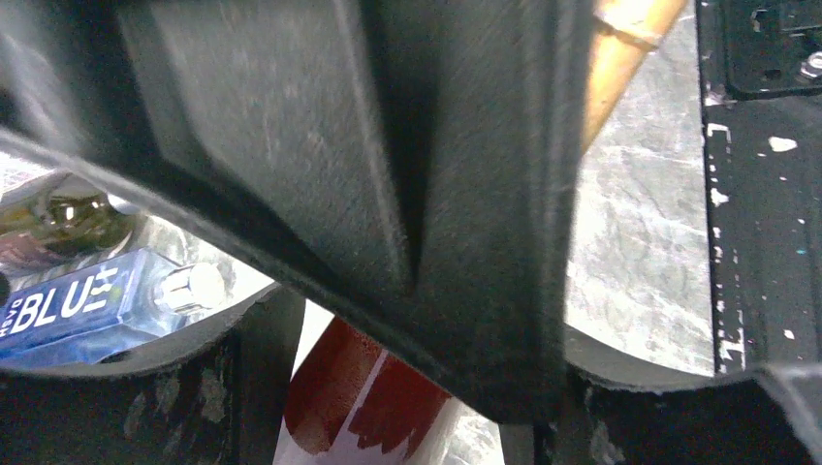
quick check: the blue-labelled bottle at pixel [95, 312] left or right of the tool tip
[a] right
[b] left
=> b
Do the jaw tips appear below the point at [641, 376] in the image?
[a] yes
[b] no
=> b
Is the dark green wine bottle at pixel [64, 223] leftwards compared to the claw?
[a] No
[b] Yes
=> b
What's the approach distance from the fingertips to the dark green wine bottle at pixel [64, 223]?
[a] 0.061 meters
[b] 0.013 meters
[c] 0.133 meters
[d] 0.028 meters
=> c
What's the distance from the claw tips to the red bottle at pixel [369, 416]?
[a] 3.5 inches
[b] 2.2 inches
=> b
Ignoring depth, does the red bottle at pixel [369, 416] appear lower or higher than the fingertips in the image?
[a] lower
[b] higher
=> a
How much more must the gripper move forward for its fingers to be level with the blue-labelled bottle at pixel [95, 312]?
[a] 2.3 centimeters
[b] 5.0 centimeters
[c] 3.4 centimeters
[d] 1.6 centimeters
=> b
